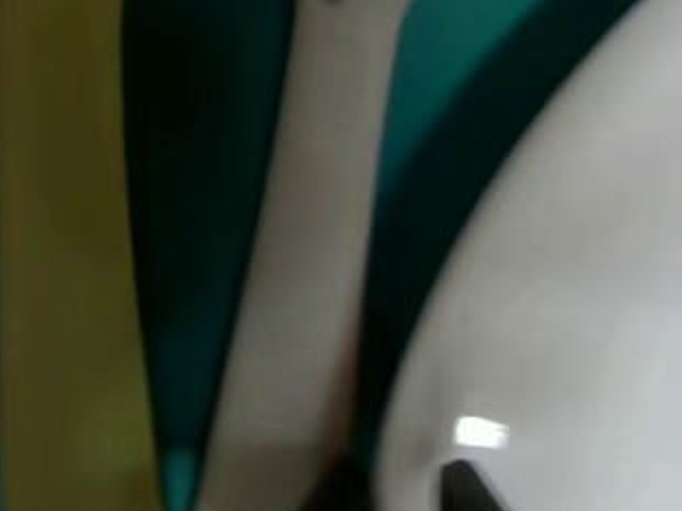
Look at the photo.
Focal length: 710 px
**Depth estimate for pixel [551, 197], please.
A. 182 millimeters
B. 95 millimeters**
B. 95 millimeters

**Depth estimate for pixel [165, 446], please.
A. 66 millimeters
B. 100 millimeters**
B. 100 millimeters

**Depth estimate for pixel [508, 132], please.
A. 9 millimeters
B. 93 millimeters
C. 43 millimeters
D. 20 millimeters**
B. 93 millimeters

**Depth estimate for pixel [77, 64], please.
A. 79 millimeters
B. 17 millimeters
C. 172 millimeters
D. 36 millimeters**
A. 79 millimeters

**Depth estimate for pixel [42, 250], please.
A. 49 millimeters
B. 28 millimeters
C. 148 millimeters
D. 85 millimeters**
D. 85 millimeters

